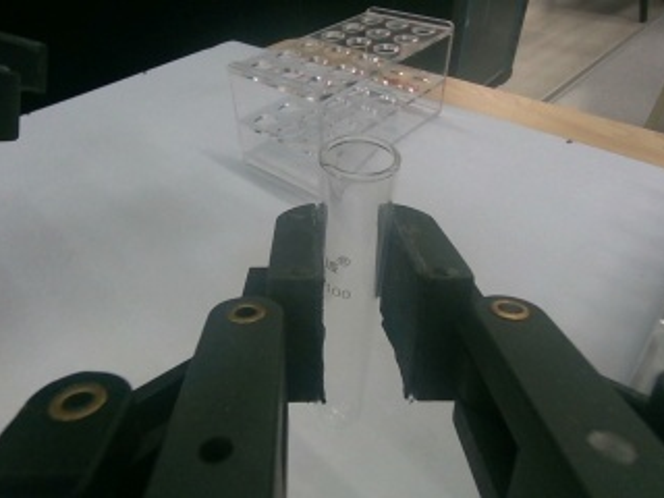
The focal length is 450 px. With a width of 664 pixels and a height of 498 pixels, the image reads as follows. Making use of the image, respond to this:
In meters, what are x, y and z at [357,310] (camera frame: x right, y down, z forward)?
(0.006, 0.013, 0.098)

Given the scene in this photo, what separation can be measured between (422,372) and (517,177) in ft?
0.879

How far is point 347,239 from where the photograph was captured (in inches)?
3.69

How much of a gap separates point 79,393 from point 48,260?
247mm

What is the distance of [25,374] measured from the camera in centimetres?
20.5

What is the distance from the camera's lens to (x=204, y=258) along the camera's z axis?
0.261 meters

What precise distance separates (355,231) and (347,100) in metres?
0.211

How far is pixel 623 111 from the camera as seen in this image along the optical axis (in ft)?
6.086

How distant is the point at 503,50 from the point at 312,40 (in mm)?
1719

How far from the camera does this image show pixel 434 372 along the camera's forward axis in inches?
3.24

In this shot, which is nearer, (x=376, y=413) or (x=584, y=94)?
(x=376, y=413)

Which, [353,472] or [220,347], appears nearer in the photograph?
[220,347]

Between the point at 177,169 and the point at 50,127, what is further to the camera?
the point at 50,127

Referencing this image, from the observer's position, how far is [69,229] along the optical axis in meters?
0.283

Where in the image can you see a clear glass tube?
[355, 258]

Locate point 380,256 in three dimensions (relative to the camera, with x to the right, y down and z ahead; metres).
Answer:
(0.010, 0.002, 0.096)

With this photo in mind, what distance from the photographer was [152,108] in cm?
40.8

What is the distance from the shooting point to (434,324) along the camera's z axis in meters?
0.079
